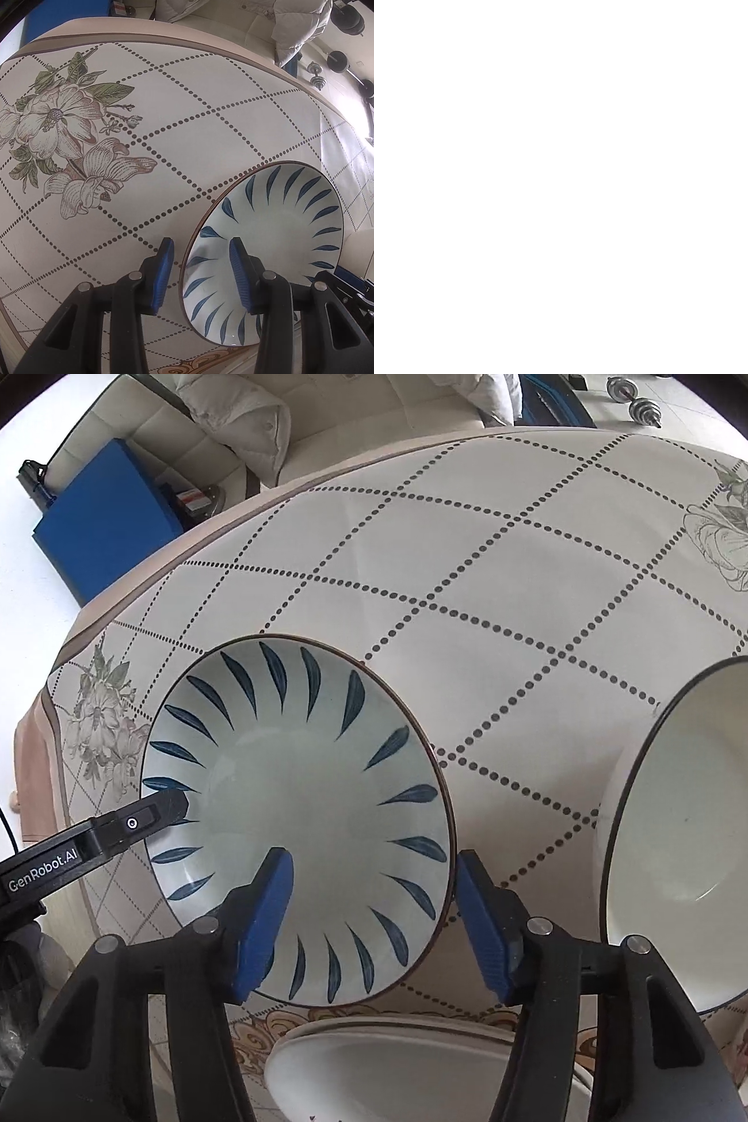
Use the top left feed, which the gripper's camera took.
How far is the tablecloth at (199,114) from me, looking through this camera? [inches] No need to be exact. approx. 5 inches
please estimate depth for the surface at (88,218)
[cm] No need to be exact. approx. 12 centimeters
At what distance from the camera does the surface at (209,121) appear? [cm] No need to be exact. approx. 13 centimeters
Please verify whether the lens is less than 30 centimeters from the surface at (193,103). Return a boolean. true
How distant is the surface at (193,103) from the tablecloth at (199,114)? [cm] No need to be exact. approx. 1 centimeter
